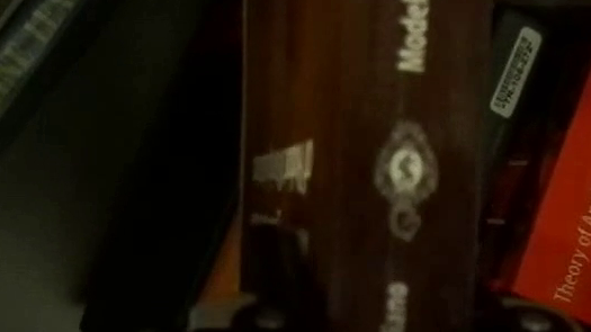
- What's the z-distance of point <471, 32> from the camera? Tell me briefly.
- Relative to the camera, point <471, 32> sits at a depth of 5.0in.
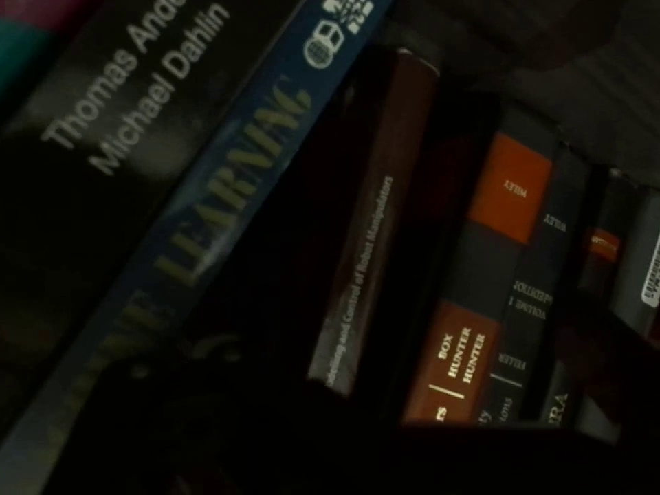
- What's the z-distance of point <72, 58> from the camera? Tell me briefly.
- Relative to the camera, point <72, 58> sits at a depth of 4.1in.
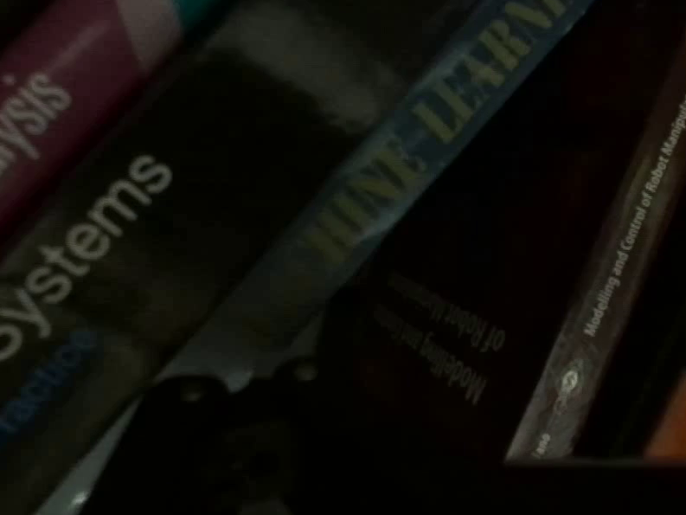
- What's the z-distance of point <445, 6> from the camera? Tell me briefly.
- Relative to the camera, point <445, 6> sits at a depth of 4.9in.
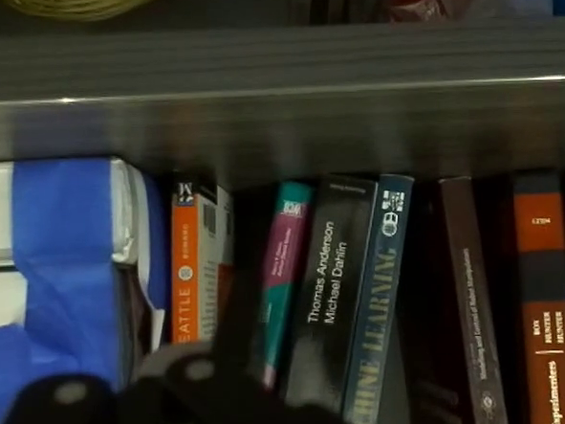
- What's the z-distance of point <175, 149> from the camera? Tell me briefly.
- Relative to the camera, point <175, 149> sits at a depth of 13.5in.
